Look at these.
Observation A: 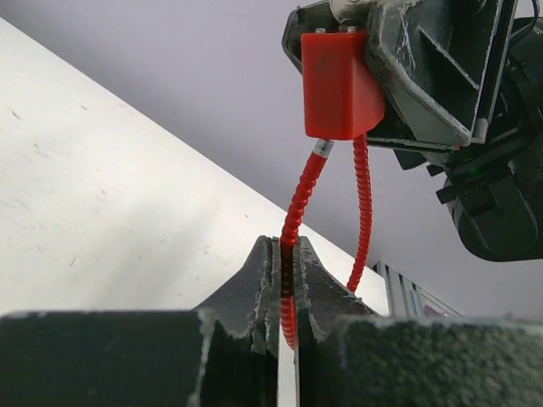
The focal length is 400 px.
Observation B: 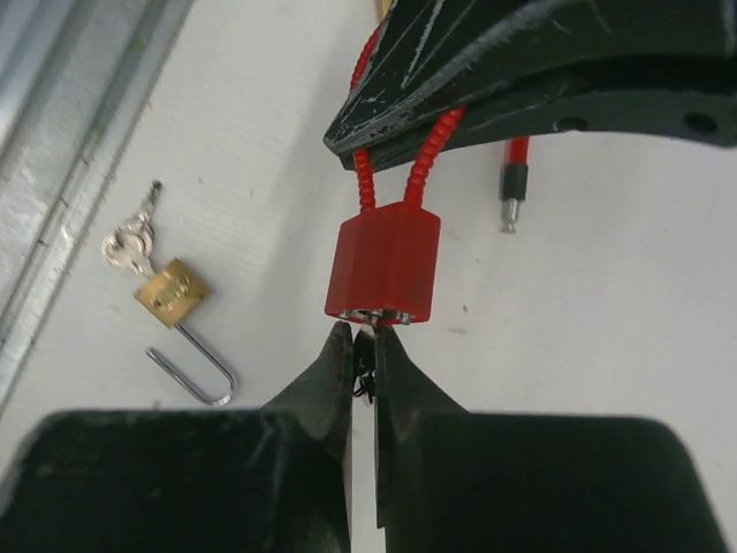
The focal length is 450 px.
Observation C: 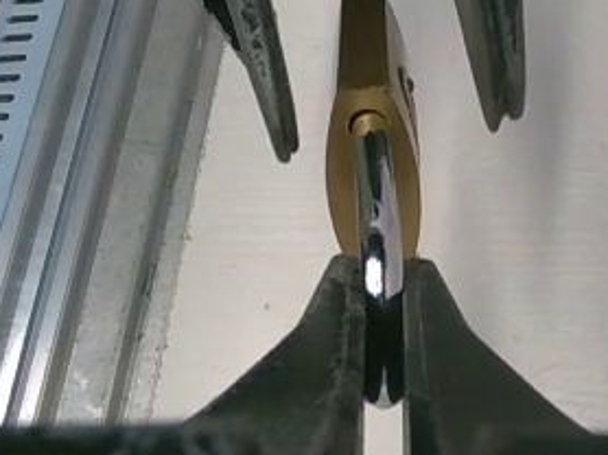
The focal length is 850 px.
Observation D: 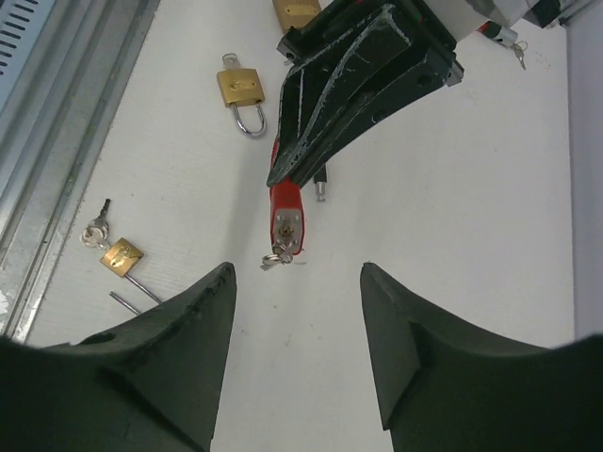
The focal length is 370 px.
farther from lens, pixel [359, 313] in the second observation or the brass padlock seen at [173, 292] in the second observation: the brass padlock seen at [173, 292] in the second observation
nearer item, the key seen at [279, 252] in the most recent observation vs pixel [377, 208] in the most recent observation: the key seen at [279, 252] in the most recent observation
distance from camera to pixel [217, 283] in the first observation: 0.394 m
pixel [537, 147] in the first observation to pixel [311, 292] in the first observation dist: 0.217 m
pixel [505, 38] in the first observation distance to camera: 0.169 m
